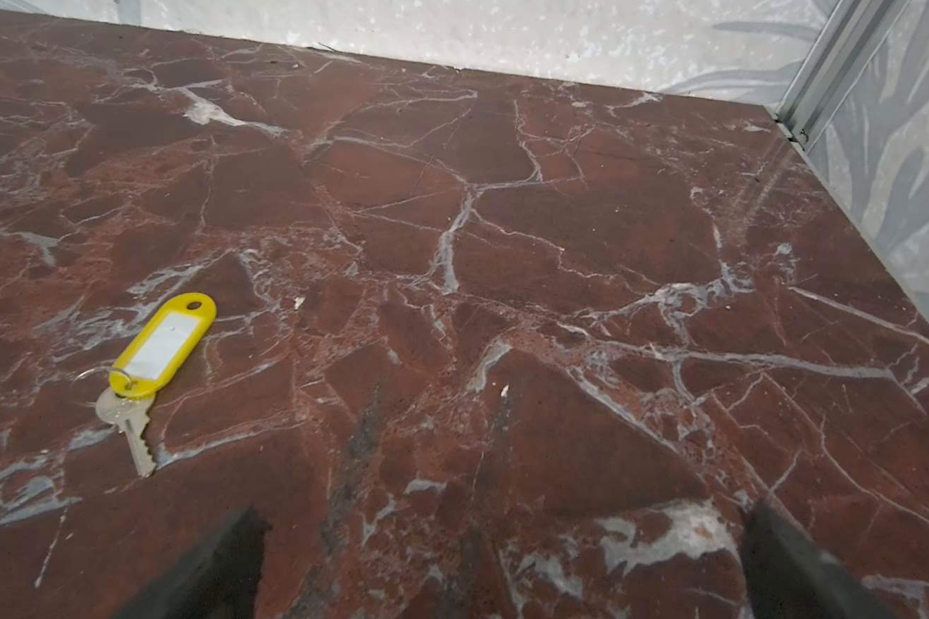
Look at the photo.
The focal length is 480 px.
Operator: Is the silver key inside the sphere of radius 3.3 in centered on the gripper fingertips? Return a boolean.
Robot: False
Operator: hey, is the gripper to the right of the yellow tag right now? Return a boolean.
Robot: True
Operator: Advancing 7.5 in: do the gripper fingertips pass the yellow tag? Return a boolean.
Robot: True
